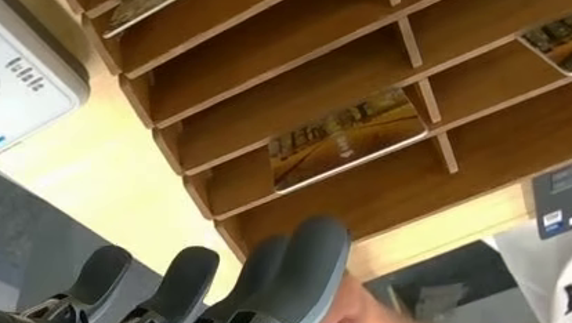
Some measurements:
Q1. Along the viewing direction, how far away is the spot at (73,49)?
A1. 30.6 centimeters.

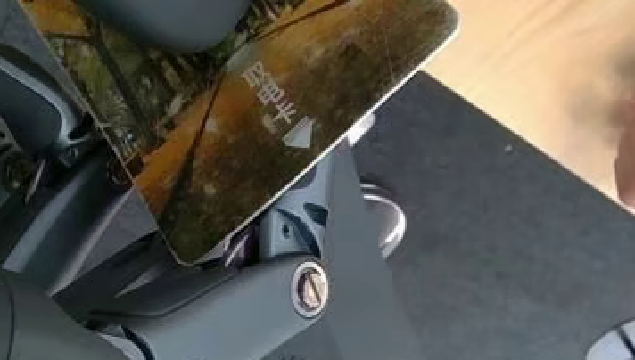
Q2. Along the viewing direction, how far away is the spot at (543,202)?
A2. 191.4 centimeters.

